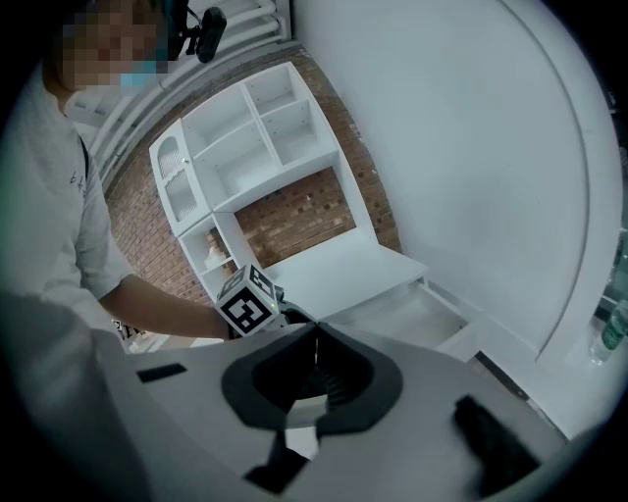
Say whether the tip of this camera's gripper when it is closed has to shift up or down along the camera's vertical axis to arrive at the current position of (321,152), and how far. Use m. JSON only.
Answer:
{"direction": "up", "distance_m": 0.509}

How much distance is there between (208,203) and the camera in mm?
643

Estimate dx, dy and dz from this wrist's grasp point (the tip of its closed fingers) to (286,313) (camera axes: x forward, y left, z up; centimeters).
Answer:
(14.8, 4.8, -6.4)

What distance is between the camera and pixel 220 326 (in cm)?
17.9

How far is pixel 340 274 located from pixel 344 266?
0.224 ft

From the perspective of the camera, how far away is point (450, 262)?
0.613m

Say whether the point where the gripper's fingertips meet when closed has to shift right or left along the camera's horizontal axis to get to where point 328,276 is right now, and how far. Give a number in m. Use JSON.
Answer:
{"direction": "right", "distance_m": 0.059}

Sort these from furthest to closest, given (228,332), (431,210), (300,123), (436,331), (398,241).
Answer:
1. (398,241)
2. (300,123)
3. (431,210)
4. (436,331)
5. (228,332)

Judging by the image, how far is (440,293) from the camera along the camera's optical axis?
770 millimetres

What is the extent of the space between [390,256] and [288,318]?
1.565 feet

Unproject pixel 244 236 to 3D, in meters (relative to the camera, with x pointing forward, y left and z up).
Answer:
(0.911, 0.467, 0.080)

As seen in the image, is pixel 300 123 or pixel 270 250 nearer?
pixel 300 123

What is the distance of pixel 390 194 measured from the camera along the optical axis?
94.4 cm

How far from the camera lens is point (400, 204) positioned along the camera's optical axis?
0.873 meters

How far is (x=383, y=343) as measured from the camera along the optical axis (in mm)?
71

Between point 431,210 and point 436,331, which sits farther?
point 431,210

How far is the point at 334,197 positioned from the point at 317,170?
0.730 ft

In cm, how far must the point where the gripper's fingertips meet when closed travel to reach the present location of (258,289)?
10.3

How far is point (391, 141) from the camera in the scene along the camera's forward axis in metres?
0.671

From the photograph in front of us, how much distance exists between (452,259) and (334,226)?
739 mm

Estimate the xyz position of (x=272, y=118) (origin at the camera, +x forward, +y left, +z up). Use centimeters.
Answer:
(61.0, 23.0, 68.5)

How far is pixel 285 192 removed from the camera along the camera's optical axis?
0.955 metres

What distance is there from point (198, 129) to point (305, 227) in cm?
103.1

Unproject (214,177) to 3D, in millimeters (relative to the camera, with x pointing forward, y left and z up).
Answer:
(767, 636, 444)

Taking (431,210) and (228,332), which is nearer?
(228,332)

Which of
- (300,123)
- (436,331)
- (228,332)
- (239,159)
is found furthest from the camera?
(239,159)

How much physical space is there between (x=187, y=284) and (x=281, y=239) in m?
0.961
